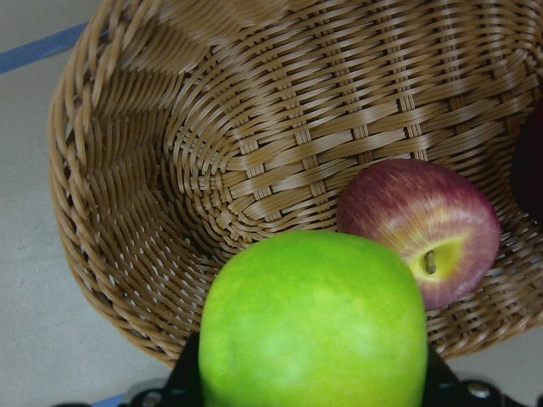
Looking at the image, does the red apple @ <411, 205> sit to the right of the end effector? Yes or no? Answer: yes
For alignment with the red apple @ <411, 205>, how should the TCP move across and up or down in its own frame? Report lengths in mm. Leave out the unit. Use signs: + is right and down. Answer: [55, -53]
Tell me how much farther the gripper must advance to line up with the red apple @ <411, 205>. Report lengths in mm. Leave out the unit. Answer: 37
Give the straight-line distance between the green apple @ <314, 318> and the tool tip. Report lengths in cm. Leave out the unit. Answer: 5.8
